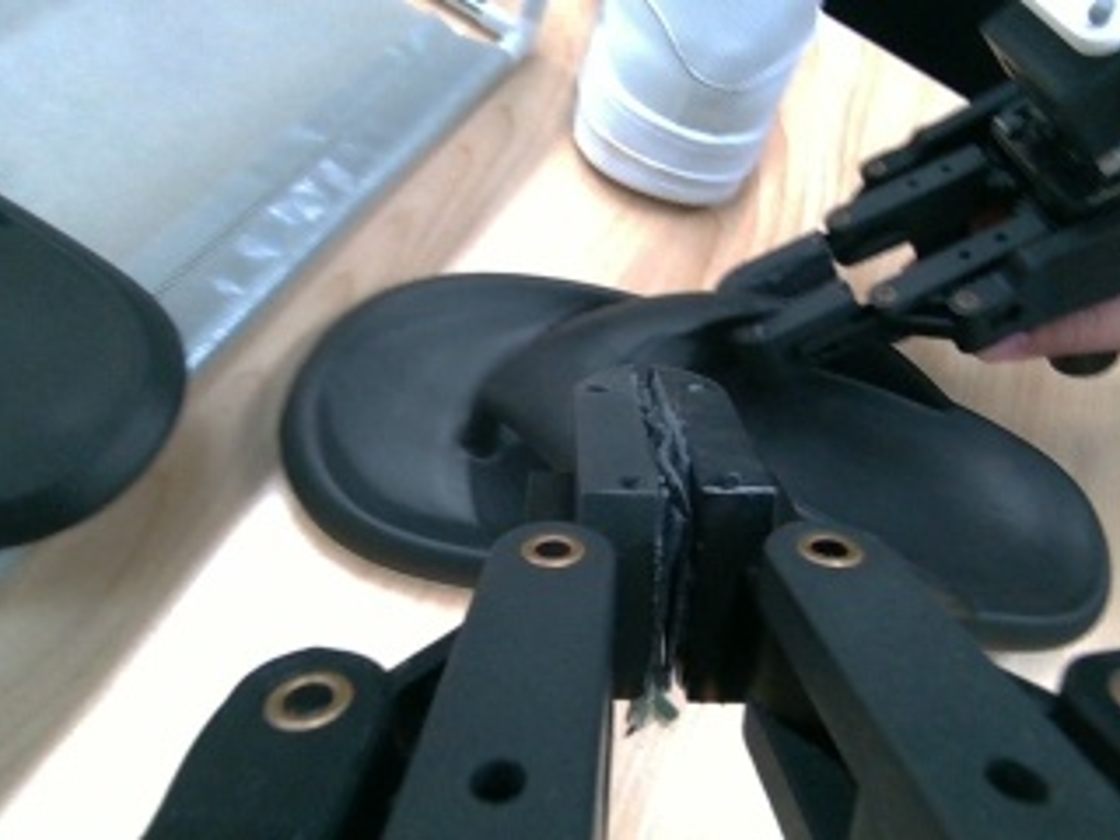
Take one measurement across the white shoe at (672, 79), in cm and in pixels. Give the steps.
True size ≈ 7.5 cm
Endpoints: (591, 54), (775, 111)
Size in the image = sqrt((775 - 591)^2 + (111 - 54)^2) = 193 px
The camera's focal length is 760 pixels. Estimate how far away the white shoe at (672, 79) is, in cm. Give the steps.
Distance = focal length * true size / size in the image = 760 * 7.5 / 193 = 29.5 cm
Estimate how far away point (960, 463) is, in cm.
28.7
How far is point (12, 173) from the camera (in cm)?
24.6
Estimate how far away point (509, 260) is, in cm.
29.2
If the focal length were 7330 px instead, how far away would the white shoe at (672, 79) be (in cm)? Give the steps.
Distance = focal length * true size / size in the image = 7330 * 7.5 / 193 = 284.8 cm
